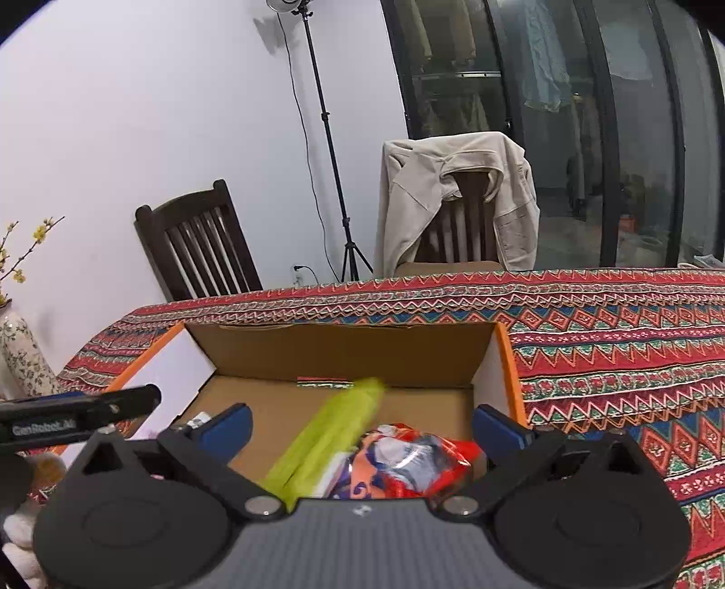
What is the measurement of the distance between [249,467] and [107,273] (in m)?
0.650

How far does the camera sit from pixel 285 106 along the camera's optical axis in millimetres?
1358

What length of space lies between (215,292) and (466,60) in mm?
1806

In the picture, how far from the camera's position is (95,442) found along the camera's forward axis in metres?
0.065

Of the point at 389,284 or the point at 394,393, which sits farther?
the point at 389,284

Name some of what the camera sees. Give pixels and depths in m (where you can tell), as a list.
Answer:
- lime-green packet [331,435]
- floral vase [18,349]
- red-and-blue snack bag [408,462]: 0.192 m

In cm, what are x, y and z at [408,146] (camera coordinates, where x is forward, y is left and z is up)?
(99.7, -14.9, 59.9)

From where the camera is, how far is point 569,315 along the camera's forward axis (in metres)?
0.360

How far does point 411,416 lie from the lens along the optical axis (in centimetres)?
27.6

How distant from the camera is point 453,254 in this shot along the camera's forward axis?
115.1 cm

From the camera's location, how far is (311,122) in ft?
4.644

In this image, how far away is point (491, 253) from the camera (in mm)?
1100

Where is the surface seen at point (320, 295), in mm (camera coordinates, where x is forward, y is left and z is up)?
(533, 70, 50)

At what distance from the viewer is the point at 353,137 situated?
148.7 centimetres

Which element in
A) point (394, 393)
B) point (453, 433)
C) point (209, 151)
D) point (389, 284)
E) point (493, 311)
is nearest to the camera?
point (453, 433)

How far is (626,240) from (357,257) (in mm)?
1738

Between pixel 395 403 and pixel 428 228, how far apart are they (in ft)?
3.091

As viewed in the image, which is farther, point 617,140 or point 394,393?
point 617,140
